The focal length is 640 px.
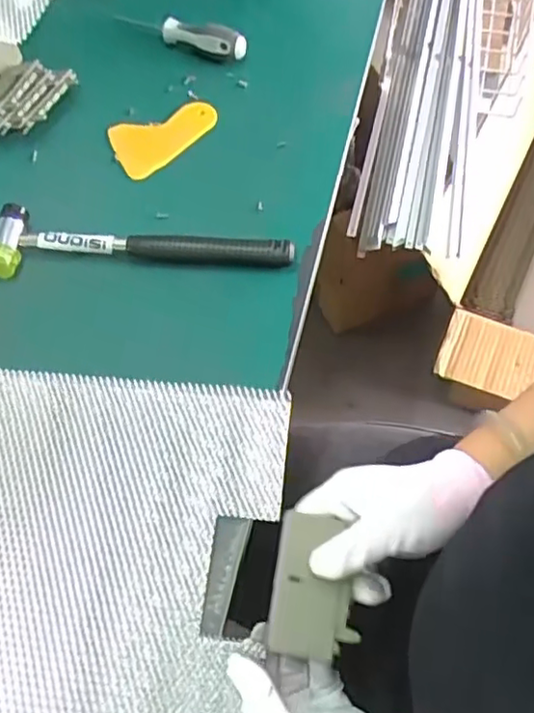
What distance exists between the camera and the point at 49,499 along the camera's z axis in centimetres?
42.3

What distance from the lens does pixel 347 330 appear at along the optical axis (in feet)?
4.309

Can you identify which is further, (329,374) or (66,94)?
(329,374)

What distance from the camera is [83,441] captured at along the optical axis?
0.441 m

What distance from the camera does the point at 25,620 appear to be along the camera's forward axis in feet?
1.266

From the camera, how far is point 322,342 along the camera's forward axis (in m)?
1.303

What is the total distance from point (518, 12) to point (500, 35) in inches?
2.79

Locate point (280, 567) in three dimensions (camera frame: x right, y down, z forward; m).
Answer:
(0.008, 0.134, 0.400)

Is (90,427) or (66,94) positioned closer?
(90,427)

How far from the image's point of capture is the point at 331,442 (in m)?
0.611

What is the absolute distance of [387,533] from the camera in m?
0.399

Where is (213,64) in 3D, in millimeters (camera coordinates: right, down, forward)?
(-52, -285, 632)

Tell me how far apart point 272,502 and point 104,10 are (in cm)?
52.4

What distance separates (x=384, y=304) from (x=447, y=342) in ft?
1.229

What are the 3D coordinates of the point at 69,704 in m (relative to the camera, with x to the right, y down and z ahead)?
(-0.114, 0.201, 0.360)

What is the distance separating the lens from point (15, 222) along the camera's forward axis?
51.5 centimetres

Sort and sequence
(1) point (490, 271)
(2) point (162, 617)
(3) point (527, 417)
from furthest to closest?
(1) point (490, 271)
(3) point (527, 417)
(2) point (162, 617)

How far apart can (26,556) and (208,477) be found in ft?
0.415

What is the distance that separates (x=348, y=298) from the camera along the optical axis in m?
1.267

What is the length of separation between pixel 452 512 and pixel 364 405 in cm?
89.7

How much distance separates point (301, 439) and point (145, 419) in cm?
20.8

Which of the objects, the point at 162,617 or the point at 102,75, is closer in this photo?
the point at 162,617

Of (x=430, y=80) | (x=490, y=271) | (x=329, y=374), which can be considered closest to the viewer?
(x=430, y=80)
